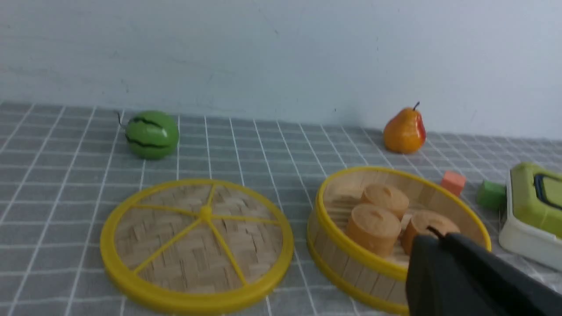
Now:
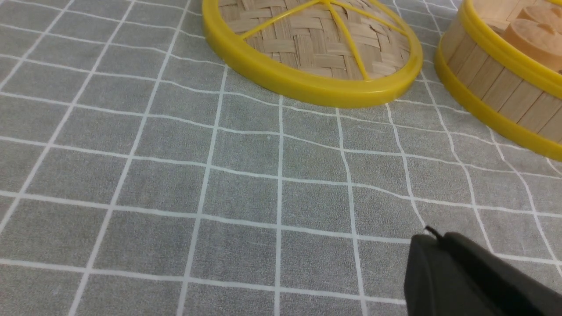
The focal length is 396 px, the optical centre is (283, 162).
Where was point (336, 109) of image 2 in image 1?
[222, 314]
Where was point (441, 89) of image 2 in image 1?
[312, 267]
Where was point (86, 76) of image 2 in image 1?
out of view
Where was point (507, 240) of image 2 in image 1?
out of view
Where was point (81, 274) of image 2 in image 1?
out of view
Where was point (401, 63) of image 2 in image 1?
[275, 257]
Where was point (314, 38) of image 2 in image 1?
[198, 257]
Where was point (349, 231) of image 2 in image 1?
out of view
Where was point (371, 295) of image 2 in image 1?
out of view
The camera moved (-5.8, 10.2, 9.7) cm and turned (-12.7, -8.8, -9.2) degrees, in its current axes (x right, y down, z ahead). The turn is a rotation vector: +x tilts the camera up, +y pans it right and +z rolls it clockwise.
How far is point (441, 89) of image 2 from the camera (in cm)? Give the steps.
Same point in image 1: (312, 267)
Lens distortion: small
With the camera's turn undone = (312, 267) rotated by (12.7, 8.8, 9.2) degrees = (362, 186)
Shift in y = 186 − 89 = 97 px
Pixels from centre = 186 − 162 = 24 px
Depth = (focal length × move down − pixels from centre × move ahead) ÷ shift = (396 × 10.2 − 24 × 9.7) ÷ 97 = (4039.2 − 232.8) ÷ 97 = 3806.4 ÷ 97 = 39.2 cm
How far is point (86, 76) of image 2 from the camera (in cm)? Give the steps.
Same point in image 1: out of view, so can't triangulate
Depth by eye ≈ 28.5 cm
